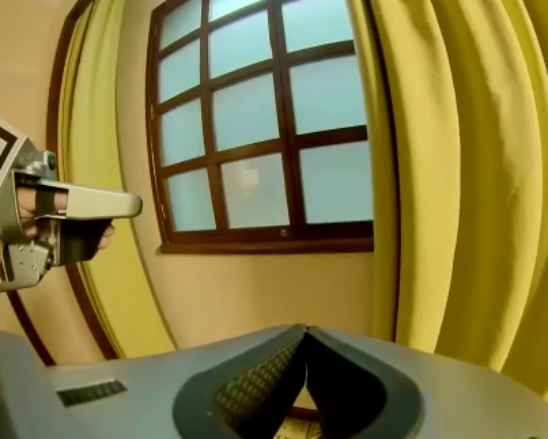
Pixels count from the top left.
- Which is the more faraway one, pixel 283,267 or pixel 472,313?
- Pixel 283,267 lies farther out.
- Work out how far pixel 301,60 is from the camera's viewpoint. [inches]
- Roughly 20.3 in.
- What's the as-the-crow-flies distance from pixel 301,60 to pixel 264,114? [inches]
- About 7.8 in apart.
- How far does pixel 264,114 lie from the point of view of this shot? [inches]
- Somewhere near 23.3 in.
